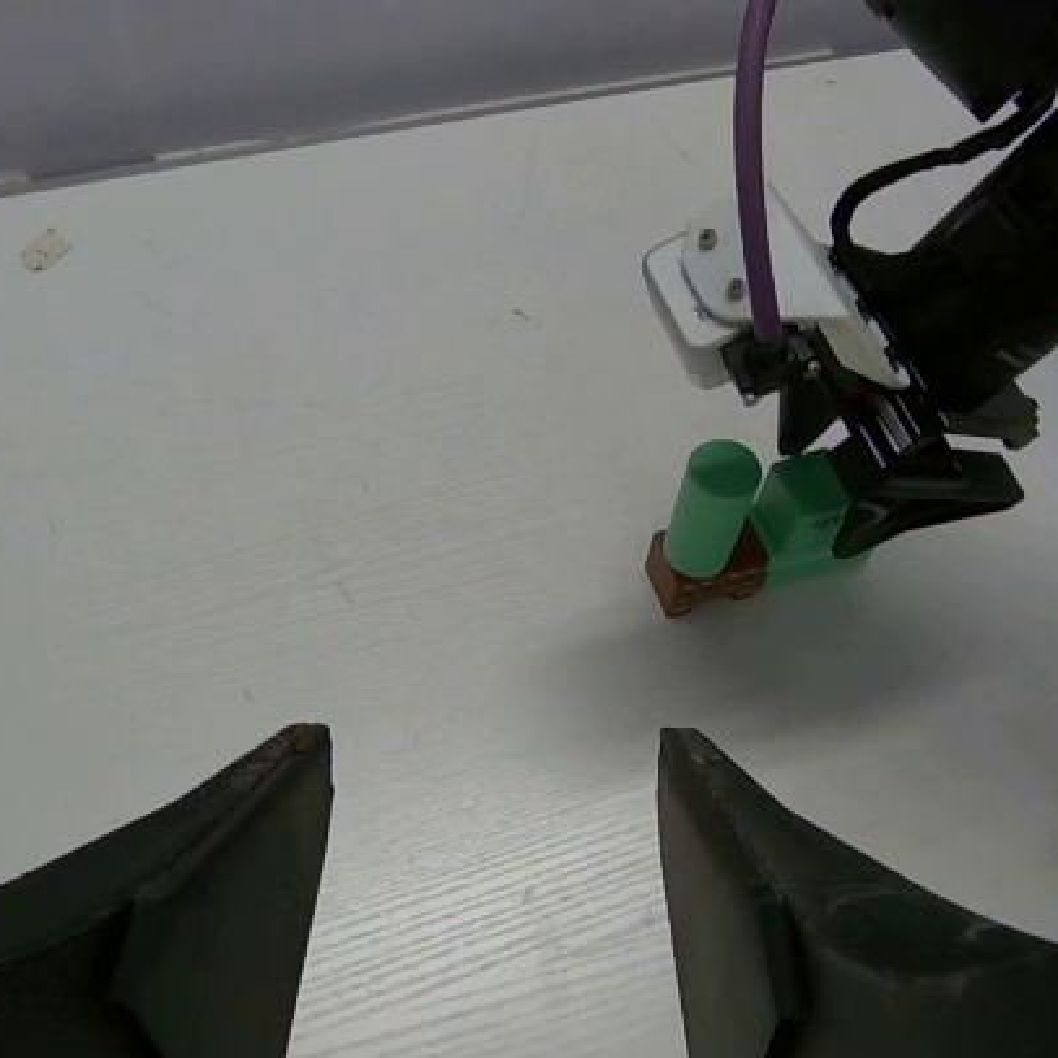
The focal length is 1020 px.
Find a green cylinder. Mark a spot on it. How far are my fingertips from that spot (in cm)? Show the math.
Where the fingertips would meet: at (489, 748), depth: about 14.9 cm
Green cylinder: at (721, 474), depth: about 39.7 cm
Forward = object depth - fingertip depth = 39.7 - 14.9 = 24.8 cm
Right of the fingertips: about 8.1 cm
Down from the fingertips: about -7.9 cm
Straight-line distance = sqrt(forward^2 + right^2 + down^2) = sqrt(24.8^2 + 8.1^2 + (-7.9)^2) = 27.3 cm
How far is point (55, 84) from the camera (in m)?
0.584
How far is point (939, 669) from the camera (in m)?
0.463
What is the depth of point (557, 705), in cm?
44.4
